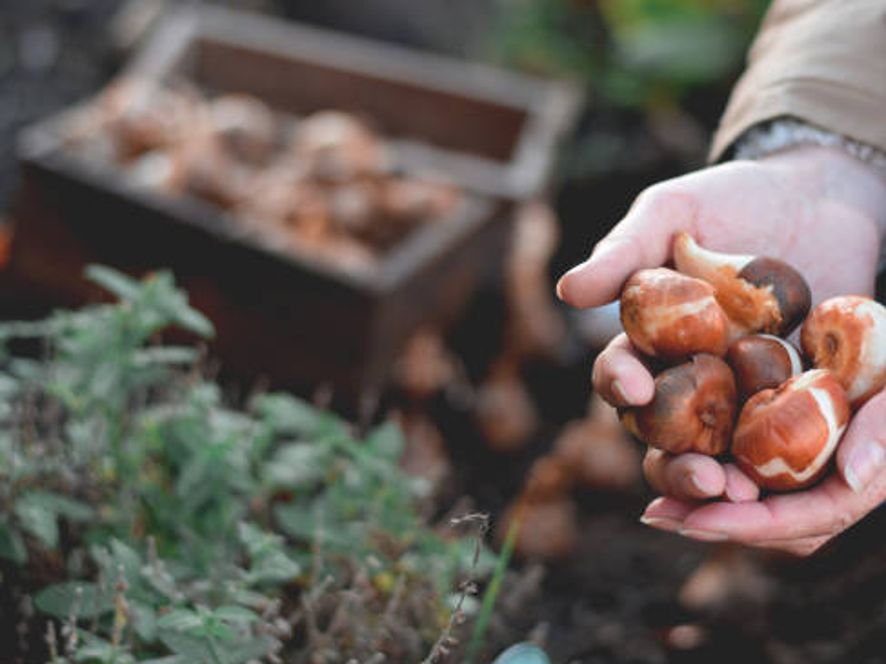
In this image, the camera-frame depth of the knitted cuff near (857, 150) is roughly 0.65m.
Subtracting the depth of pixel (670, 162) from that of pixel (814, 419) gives -0.66m.
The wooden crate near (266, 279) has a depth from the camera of 0.85m.
